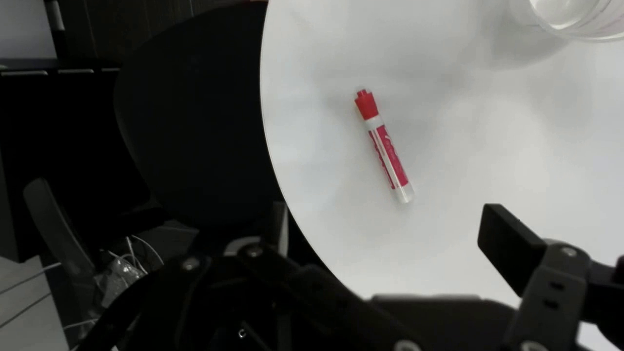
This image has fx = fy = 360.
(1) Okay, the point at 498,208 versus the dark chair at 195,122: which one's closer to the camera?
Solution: point at 498,208
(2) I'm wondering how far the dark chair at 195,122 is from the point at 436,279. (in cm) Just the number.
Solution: 54.4
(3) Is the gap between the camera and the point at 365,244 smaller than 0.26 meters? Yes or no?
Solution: No.
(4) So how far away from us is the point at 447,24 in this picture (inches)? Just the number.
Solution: 12.6
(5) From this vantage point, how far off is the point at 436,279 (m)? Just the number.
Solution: 0.390
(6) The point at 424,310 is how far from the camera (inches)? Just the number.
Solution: 3.6
